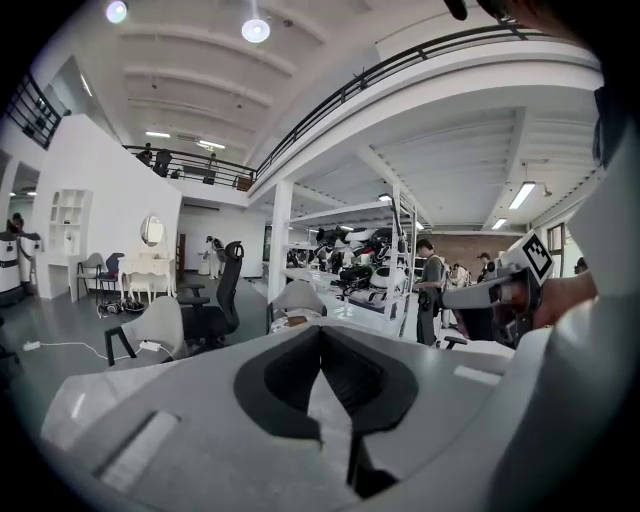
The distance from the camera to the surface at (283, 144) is 3.401 m.
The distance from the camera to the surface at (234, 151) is 6.188 m.
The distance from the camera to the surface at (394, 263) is 1.169 m.
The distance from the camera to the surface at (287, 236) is 2.828 m.
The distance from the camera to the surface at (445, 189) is 2.559 m.
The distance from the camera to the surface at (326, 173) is 2.865 m.
